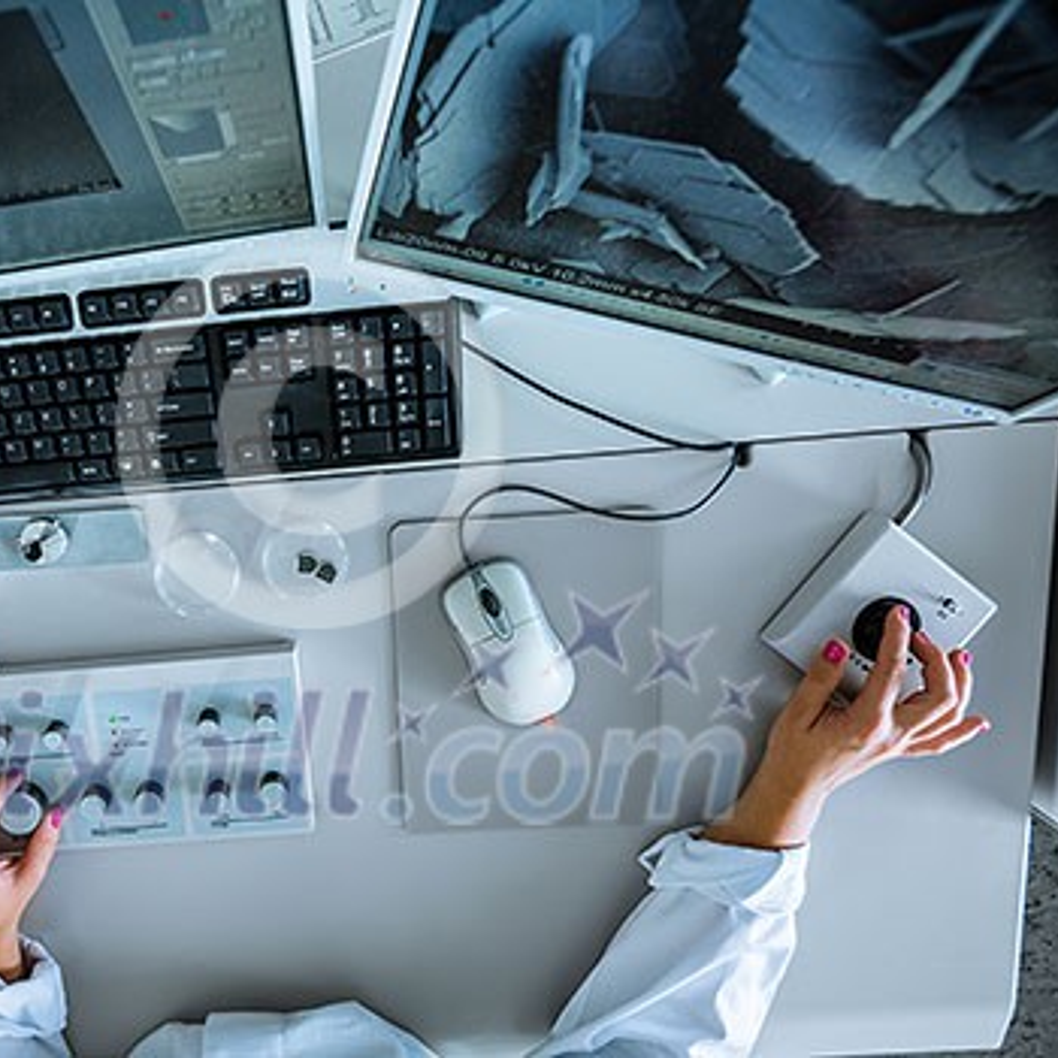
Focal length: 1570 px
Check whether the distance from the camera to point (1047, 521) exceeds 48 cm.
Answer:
yes
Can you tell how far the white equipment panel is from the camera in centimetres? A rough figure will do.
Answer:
106 cm
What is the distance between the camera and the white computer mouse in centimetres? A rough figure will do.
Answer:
101 cm
